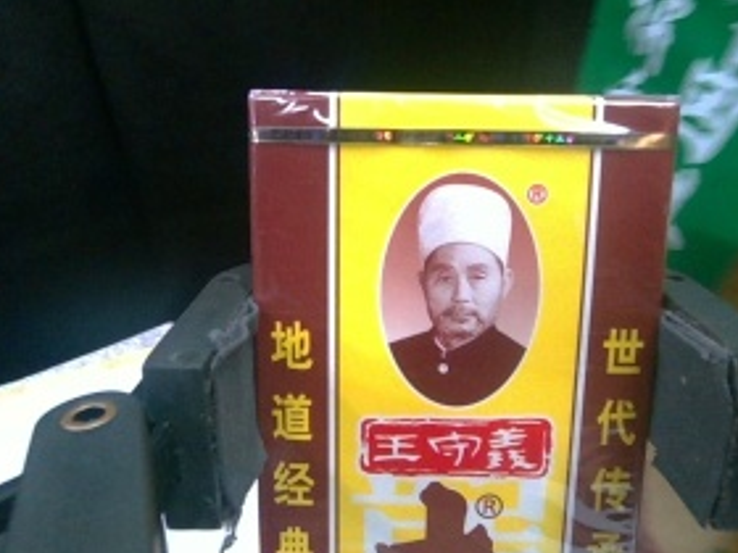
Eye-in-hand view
- Straight-line distance, the yellow-and-maroon box seen at (462,348) to the spot at (633,475)? In cm, please. Number only.
= 3.4
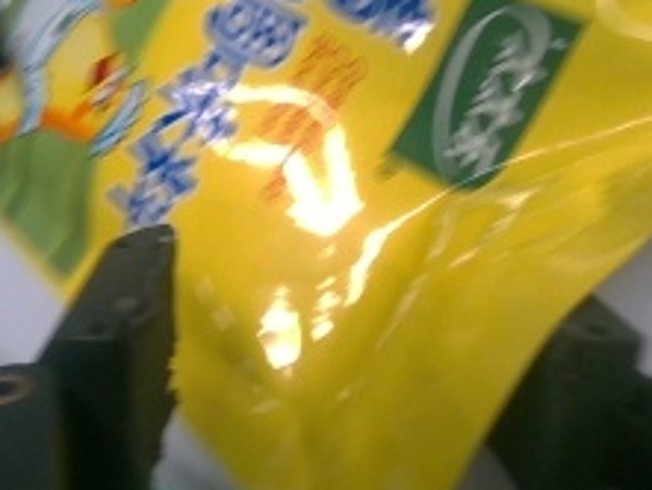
- Straight-line distance, the spot at (7,16) to the yellow pouch seen at (373,181)? In cm, please. Number only.
= 12.3
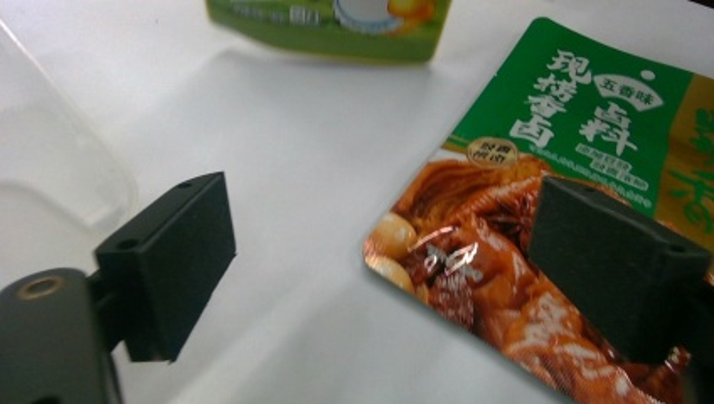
- Straight-line distance, the spot at (630,258) to the spot at (154,214)? In cm, please. Number only.
= 9.7
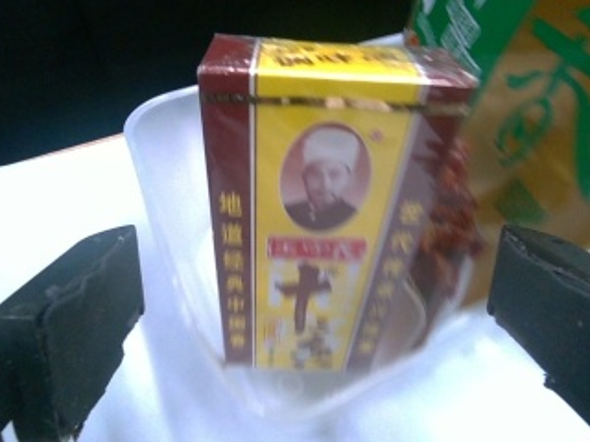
- Straight-line distance, the spot at (200,336) to the spot at (270,111)? In cm, please. Number only.
= 14.4
